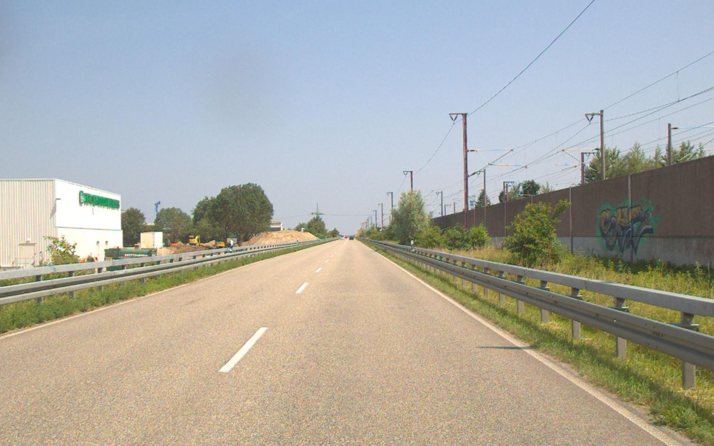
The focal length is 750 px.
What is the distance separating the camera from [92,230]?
78557 millimetres

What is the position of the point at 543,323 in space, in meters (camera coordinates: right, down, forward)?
(3.41, 1.75, 13.69)

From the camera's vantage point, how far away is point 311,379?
8.16m

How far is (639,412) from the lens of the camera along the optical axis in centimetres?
664

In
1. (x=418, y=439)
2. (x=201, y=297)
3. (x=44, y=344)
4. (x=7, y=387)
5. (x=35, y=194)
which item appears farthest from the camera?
(x=35, y=194)

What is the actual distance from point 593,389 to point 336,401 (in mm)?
2677

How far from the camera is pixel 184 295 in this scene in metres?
20.0

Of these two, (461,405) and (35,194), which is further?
(35,194)

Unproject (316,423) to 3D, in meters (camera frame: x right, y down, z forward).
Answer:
(-0.33, 1.58, 6.21)

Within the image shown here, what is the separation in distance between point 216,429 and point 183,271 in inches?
932

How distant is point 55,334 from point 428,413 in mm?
7662

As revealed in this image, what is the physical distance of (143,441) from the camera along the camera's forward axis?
5521mm

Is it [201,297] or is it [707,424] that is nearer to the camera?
[707,424]

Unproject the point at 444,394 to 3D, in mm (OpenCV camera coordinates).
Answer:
(861, 1615, 7379)

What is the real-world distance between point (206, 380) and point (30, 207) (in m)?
65.4

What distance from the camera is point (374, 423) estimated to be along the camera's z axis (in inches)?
244

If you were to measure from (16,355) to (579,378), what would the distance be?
7.12 meters

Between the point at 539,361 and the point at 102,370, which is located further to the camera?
the point at 539,361

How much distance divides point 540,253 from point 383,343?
59.6ft

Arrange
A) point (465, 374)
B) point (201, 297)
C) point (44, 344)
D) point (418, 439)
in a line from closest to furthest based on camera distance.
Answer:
point (418, 439)
point (465, 374)
point (44, 344)
point (201, 297)

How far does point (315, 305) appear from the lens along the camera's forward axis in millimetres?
16879

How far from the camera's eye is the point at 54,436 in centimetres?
580

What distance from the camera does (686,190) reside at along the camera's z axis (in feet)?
75.6
